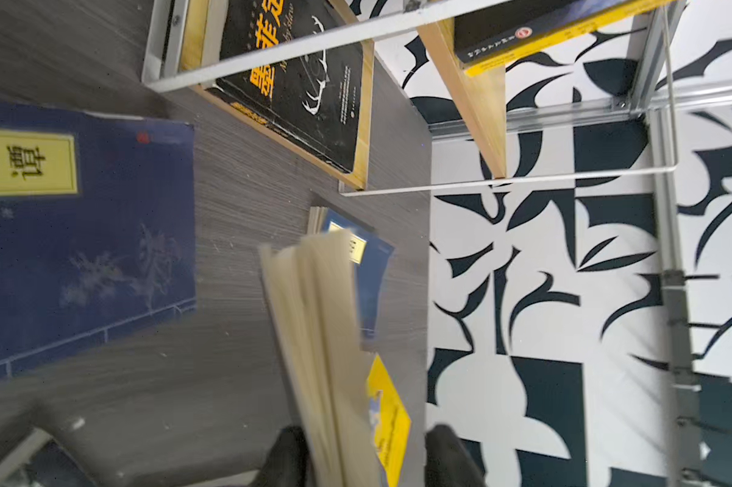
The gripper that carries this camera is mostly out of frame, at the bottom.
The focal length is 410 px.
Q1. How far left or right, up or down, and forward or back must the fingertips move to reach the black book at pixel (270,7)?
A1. 0.071m left, 0.083m up and 0.305m forward

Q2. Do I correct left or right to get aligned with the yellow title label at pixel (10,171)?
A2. left

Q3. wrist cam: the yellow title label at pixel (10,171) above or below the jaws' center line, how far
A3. 0.016m up

